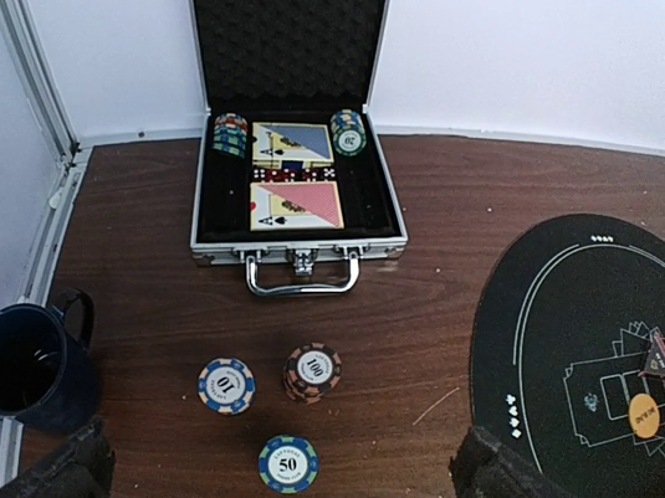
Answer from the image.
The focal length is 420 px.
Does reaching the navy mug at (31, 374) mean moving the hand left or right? I'd say left.
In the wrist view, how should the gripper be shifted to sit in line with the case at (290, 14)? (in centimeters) About 0.8 cm right and 14.0 cm up.
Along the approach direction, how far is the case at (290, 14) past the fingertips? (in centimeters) Around 39.0 cm to go.
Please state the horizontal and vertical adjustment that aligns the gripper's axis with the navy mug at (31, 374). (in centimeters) It's 22.4 cm left and 15.5 cm down in the gripper's frame.
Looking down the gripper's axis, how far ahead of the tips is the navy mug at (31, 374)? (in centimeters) Still 17.6 cm.
